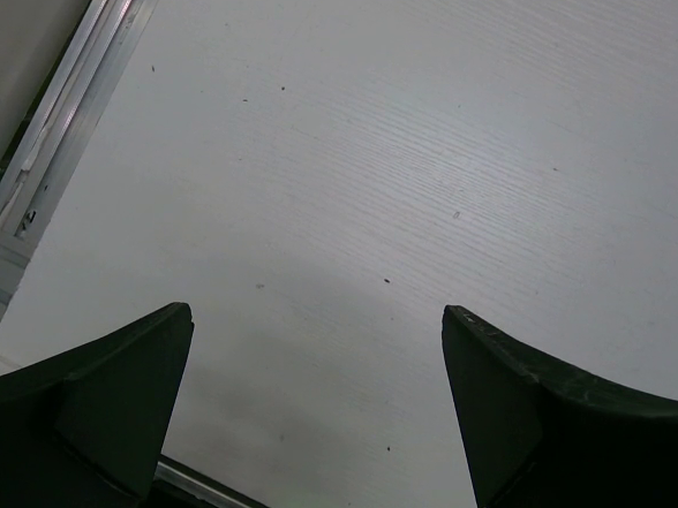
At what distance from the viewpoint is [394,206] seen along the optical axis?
312mm

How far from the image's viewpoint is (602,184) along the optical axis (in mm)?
312

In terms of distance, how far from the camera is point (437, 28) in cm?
31.8

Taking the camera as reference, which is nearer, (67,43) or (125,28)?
(125,28)

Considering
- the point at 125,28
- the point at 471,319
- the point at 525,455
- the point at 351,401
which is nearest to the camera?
the point at 525,455

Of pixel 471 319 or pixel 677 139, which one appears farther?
pixel 677 139

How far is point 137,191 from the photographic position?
1.028 ft

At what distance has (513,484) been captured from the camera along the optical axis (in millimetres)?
90

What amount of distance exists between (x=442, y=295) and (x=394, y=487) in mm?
135

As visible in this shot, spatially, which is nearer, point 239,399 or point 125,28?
point 239,399

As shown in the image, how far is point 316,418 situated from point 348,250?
0.383 ft

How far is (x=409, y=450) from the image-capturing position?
30.4cm

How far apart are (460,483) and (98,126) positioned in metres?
0.35

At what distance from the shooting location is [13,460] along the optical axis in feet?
0.22

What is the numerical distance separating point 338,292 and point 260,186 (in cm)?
9.1

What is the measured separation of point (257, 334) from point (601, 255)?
0.24m

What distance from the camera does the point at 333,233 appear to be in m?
0.31

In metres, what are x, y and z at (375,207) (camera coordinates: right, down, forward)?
(0.025, -0.031, 0.312)

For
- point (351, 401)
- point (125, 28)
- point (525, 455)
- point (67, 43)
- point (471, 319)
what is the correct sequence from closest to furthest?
point (525, 455)
point (471, 319)
point (351, 401)
point (125, 28)
point (67, 43)

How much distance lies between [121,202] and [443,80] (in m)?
0.24

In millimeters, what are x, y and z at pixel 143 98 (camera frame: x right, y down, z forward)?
(-138, -110, 317)

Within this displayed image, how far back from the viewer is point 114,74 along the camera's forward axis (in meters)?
0.33

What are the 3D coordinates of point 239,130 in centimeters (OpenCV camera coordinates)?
(-6.9, -8.6, 31.5)
